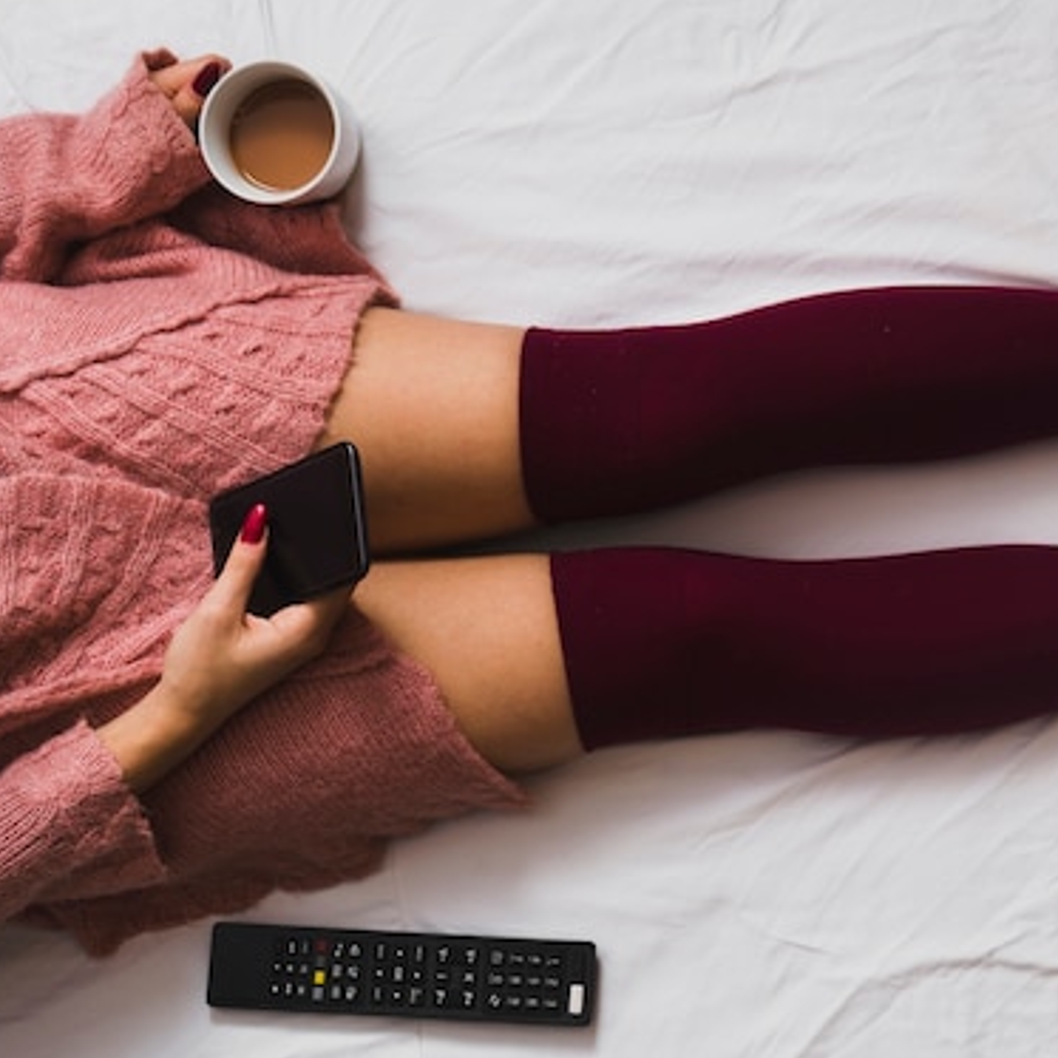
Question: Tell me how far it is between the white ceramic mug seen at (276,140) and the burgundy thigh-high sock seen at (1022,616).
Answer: Straight line: 49.6 centimeters.

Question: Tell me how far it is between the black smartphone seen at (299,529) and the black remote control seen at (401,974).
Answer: Straight line: 27.1 centimeters.

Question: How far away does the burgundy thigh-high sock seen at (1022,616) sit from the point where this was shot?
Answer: I'd say 114.5 centimeters.

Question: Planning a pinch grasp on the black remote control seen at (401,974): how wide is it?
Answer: About 4.7 centimeters, judging by the image.

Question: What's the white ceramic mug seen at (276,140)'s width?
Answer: I'd put it at 7.8 centimeters.

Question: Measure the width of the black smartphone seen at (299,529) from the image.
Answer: 7.1 centimeters, roughly.

